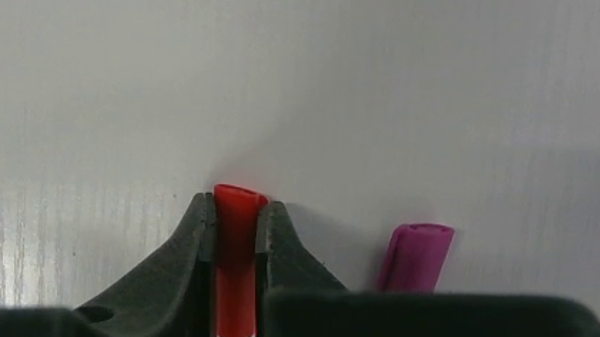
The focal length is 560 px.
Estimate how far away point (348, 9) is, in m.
0.143
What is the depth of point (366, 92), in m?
0.147
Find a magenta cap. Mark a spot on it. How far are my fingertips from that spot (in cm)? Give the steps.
Where the fingertips would meet: at (257, 206), depth ≈ 14.9 cm
Magenta cap: at (418, 250), depth ≈ 14.7 cm
Forward = object depth − fingertip depth = 14.7 − 14.9 = -0.2 cm
Right of the fingertips ≈ 4.2 cm
Down from the fingertips ≈ 1.1 cm
Distance = √(forward² + right² + down²) = √((-0.2)² + 4.2² + 1.1²) = 4.3 cm
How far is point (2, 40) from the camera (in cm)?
14.4
